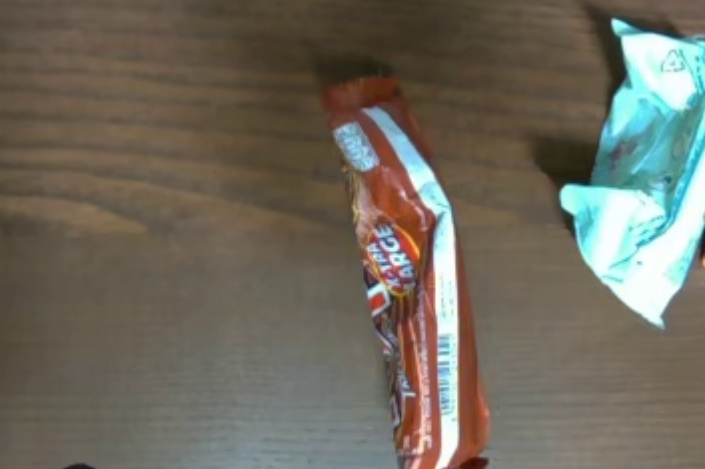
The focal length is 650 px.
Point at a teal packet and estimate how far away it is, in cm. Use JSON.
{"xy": [676, 116], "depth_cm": 25.8}
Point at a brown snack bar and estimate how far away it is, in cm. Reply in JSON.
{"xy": [406, 230], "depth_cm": 25.8}
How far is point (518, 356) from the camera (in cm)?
28.6
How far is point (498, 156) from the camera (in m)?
0.288
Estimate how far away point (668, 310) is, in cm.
29.3
